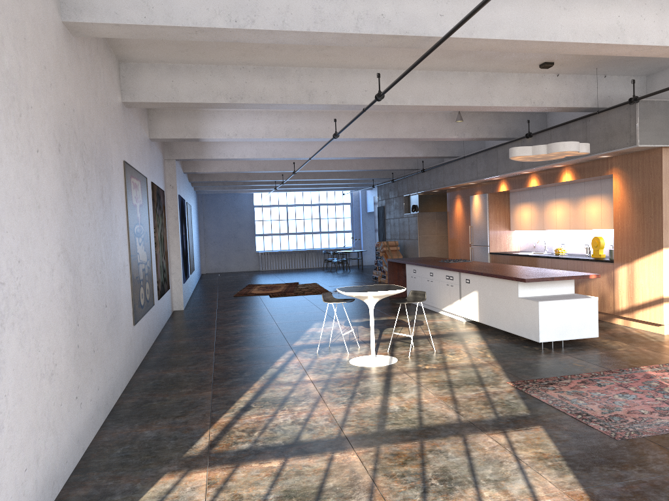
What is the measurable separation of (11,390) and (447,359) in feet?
17.2

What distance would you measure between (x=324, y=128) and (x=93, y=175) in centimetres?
601

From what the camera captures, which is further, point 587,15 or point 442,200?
point 442,200

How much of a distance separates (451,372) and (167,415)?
3165 mm

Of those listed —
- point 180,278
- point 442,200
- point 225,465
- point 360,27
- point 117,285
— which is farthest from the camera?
point 442,200

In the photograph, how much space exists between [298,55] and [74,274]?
4.21 m

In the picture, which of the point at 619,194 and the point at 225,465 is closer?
the point at 225,465

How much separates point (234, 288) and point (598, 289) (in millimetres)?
11608

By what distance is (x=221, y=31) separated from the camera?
5.01 metres

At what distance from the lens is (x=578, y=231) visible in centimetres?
1156

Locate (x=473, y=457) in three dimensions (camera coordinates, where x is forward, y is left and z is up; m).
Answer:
(4.25, -0.84, -1.43)

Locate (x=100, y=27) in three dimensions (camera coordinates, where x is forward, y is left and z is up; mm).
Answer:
(4795, 2142, 1959)

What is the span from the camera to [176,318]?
12.1m

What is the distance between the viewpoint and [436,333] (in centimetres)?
923

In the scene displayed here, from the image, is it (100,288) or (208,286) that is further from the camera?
(208,286)

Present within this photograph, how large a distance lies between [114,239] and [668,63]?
8.01 metres

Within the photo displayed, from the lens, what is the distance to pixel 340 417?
207 inches

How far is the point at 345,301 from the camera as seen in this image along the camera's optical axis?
26.2 ft

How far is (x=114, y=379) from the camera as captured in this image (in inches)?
237

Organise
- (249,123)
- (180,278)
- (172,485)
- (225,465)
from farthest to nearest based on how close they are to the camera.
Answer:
(180,278) > (249,123) > (225,465) > (172,485)

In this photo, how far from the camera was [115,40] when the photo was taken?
260 inches

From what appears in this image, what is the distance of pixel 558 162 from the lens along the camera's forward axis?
32.5ft

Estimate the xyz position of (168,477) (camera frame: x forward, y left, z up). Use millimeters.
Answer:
(4104, 1353, -1525)
